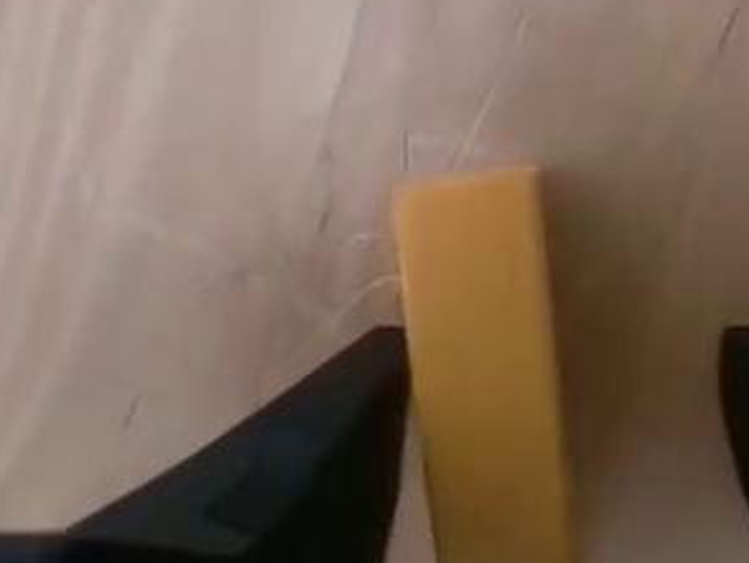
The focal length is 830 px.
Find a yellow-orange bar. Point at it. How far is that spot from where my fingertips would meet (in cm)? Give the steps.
Where the fingertips would meet: at (557, 373), depth ≈ 11.0 cm
Yellow-orange bar: at (487, 429), depth ≈ 8.4 cm
Forward = object depth − fingertip depth = 8.4 − 11.0 = -2.6 cm
Right of the fingertips ≈ -0.9 cm
Down from the fingertips ≈ 0.1 cm
Straight-line distance = √(forward² + right² + down²) = √((-2.6)² + (-0.9)² + 0.1²) = 2.8 cm
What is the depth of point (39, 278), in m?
0.11
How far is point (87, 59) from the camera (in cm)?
10.6
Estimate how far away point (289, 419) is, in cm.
7.8
